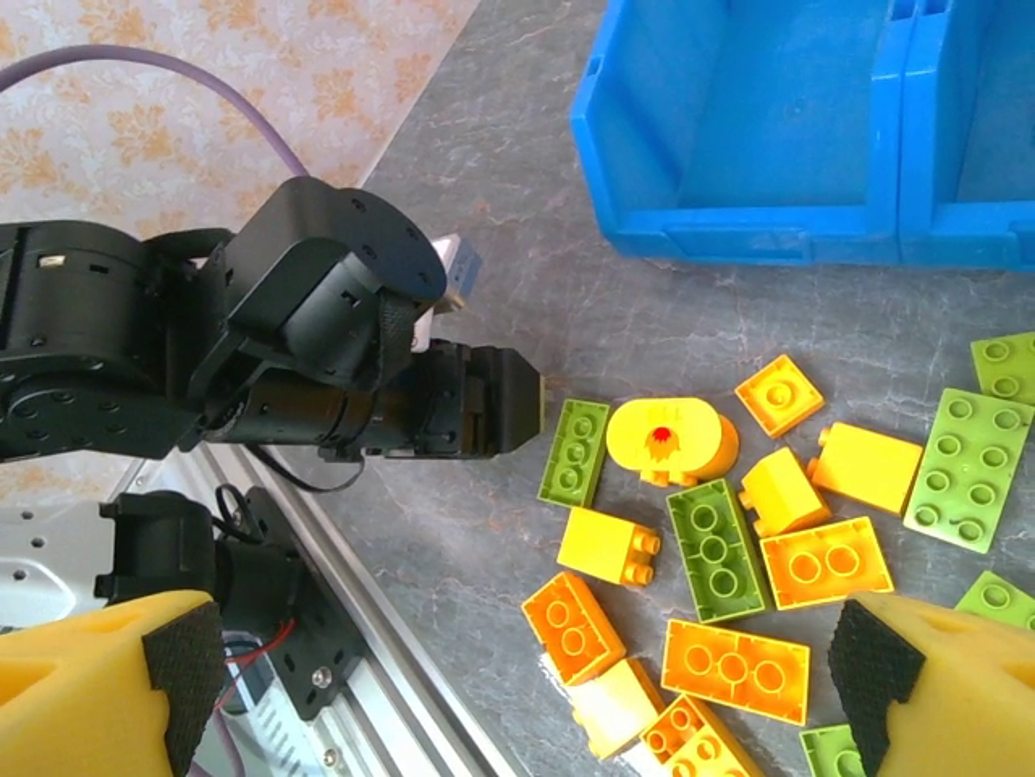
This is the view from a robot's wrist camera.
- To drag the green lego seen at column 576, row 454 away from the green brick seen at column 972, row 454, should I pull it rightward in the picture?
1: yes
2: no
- 2
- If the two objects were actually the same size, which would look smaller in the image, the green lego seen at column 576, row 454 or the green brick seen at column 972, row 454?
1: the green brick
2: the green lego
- 2
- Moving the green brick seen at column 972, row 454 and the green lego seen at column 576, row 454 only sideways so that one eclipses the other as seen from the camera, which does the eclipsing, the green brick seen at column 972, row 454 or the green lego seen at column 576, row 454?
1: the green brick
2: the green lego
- 1
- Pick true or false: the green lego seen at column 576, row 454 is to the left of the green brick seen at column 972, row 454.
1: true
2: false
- 1
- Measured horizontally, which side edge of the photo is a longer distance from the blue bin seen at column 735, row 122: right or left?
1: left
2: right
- 1
